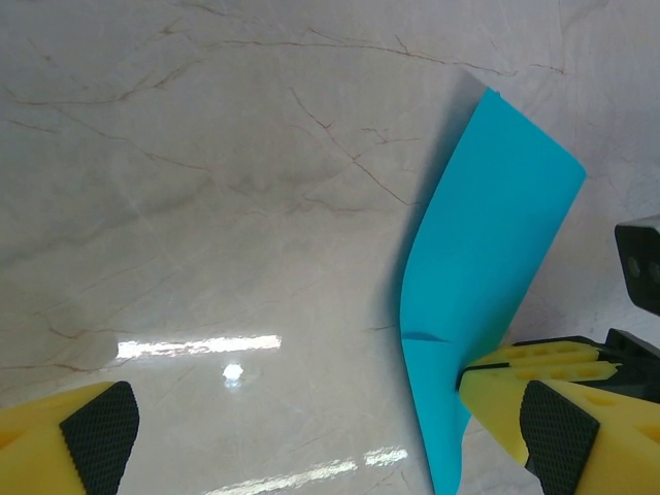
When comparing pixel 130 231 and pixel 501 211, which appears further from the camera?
pixel 501 211

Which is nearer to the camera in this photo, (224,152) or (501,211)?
(224,152)

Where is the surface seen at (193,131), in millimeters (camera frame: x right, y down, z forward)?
(-33, -30, 103)

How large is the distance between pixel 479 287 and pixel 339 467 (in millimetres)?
100

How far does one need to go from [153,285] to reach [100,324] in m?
0.016

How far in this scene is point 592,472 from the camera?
0.070 m

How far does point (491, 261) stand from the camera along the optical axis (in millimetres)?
186

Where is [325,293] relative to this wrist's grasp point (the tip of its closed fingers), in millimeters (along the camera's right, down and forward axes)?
(0, -20, 47)

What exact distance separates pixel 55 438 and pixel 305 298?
8.0 centimetres

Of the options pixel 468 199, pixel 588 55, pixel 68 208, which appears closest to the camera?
pixel 68 208

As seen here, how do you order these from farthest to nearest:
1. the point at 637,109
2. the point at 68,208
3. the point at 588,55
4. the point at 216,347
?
the point at 637,109
the point at 588,55
the point at 216,347
the point at 68,208

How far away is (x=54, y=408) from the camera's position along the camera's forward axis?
76 millimetres

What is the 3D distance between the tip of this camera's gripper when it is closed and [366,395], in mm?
78

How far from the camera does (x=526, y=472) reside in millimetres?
276

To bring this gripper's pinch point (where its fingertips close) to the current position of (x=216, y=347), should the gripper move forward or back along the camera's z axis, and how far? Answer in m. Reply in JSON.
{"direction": "forward", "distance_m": 0.029}

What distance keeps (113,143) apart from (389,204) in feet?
0.293

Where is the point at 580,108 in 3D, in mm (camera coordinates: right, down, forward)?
(127, -70, 199)

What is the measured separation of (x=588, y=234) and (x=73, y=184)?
10.24 inches

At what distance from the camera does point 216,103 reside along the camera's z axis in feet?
0.341

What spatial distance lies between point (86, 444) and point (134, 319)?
0.120 ft

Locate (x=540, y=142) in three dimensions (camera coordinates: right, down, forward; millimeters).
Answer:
(98, -48, 182)

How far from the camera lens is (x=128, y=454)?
90mm

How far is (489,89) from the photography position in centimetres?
15.6

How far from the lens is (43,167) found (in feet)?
0.287

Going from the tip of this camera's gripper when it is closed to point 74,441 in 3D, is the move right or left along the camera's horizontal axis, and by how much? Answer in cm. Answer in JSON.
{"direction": "left", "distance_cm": 4.5}

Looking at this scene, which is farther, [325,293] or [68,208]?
[325,293]

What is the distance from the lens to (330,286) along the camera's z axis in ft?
0.459
